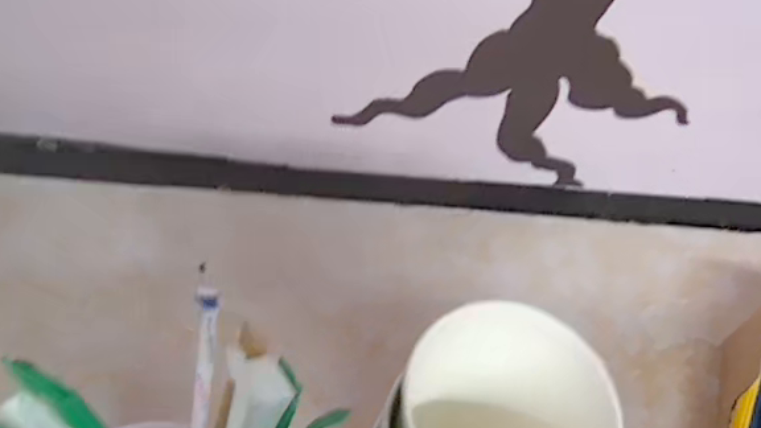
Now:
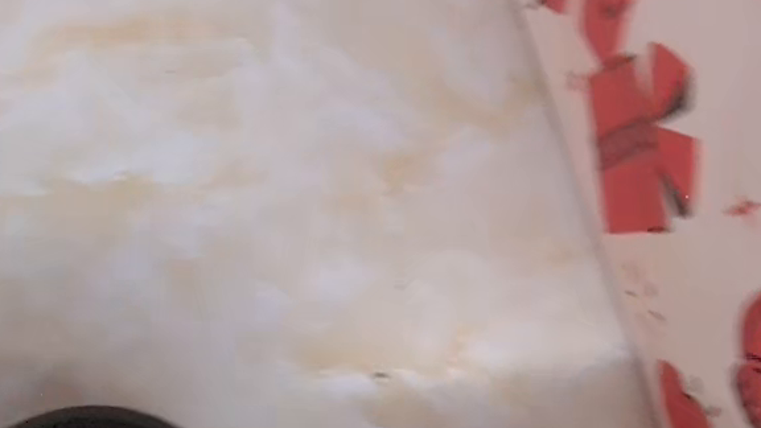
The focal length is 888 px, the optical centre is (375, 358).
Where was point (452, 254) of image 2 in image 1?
out of view
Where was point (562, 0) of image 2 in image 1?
out of view
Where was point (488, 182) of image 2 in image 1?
out of view
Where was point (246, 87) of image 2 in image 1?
out of view
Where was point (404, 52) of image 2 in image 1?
out of view
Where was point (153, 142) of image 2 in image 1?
out of view
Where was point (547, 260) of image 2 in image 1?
out of view
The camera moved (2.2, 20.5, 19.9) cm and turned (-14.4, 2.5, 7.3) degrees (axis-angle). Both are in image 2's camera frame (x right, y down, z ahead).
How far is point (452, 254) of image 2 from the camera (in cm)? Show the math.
Match in image 1: out of view, so can't triangulate
Estimated depth ≈ 28.4 cm
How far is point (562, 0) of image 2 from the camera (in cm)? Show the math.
Match in image 1: out of view, so can't triangulate
Estimated depth ≈ 27.4 cm
